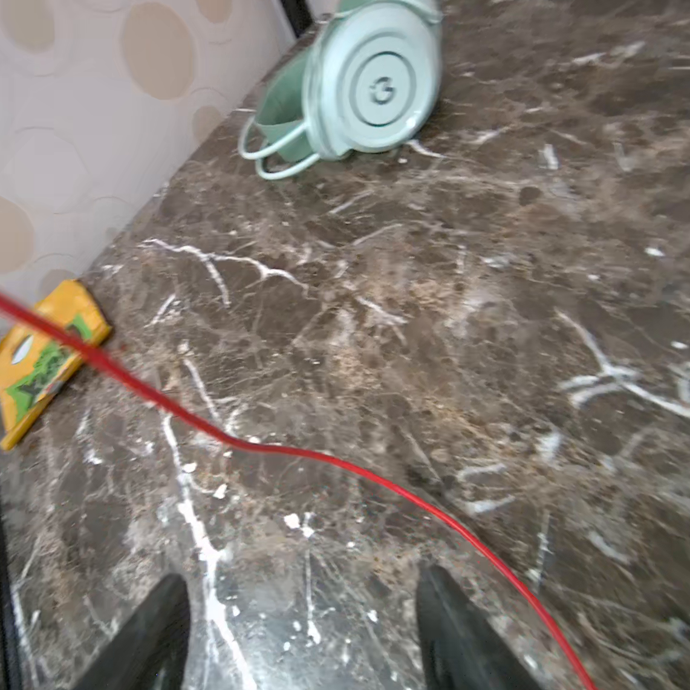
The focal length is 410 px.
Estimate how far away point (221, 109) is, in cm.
66.2
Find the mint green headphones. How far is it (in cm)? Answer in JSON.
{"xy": [351, 97], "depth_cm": 33.8}
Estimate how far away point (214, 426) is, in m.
0.32
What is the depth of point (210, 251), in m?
0.45
